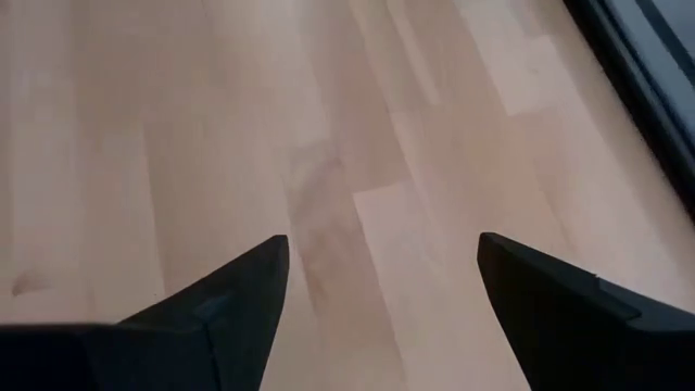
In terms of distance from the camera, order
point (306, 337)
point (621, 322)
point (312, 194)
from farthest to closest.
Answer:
point (312, 194) > point (306, 337) > point (621, 322)

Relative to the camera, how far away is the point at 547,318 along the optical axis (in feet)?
0.246

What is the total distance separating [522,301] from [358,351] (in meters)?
0.173

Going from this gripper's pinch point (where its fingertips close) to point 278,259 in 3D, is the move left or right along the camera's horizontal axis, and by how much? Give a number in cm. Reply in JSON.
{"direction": "left", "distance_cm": 2.9}

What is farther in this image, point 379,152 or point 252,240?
point 379,152

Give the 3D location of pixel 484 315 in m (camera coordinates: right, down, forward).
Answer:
(0.096, 0.084, 0.246)

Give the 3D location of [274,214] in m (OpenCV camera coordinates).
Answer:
(-0.053, 0.013, 0.257)

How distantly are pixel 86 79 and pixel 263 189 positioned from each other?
17.2 centimetres

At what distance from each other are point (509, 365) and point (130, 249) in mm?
273

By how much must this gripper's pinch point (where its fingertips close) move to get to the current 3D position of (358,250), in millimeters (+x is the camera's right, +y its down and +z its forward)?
(-2, 20, 144)

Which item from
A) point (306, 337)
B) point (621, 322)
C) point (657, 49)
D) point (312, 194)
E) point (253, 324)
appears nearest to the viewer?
point (621, 322)

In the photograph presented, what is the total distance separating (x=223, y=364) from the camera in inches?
2.55

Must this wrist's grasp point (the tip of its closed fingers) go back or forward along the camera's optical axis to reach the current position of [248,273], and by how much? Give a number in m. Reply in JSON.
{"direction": "back", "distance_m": 0.032}

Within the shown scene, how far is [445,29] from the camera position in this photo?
0.310 meters

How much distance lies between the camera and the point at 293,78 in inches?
11.37

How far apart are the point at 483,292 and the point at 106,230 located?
0.887 feet

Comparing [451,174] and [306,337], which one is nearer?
[306,337]

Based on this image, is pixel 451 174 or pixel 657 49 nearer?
pixel 451 174

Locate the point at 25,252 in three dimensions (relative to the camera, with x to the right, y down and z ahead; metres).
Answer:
(-0.221, 0.039, 0.240)

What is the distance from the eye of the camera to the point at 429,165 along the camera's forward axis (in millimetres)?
274

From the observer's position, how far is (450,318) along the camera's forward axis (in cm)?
24.4

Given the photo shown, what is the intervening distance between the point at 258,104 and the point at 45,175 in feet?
0.536

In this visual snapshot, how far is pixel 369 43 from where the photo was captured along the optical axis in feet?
0.991

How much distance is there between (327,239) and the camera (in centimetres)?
25.4

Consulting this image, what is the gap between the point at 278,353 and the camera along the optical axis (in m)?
0.232

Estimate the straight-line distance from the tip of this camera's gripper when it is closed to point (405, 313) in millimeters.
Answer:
151

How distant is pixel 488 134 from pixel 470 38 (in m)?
0.092
